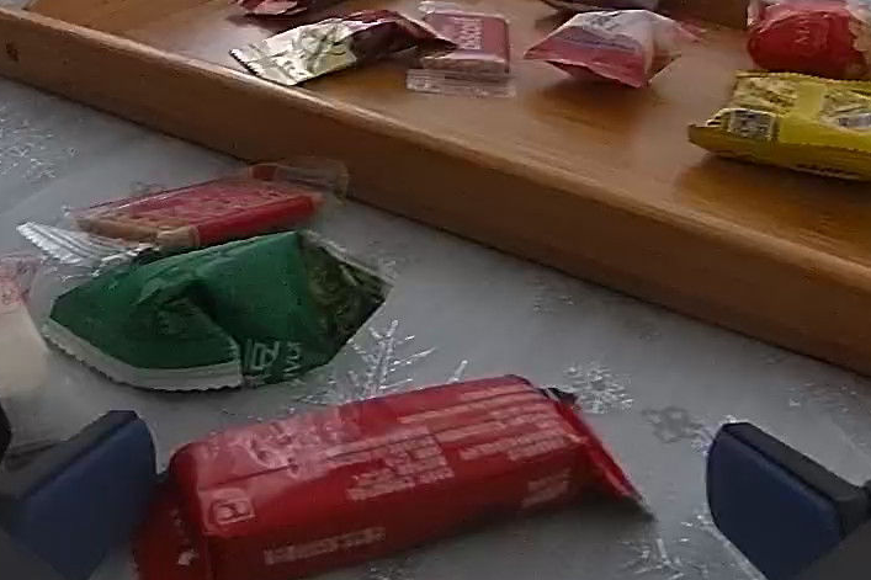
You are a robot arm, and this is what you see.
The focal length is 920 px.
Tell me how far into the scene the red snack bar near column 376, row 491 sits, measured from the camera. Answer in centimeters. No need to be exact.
about 14 centimeters
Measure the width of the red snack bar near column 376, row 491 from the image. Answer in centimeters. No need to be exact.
about 3 centimeters
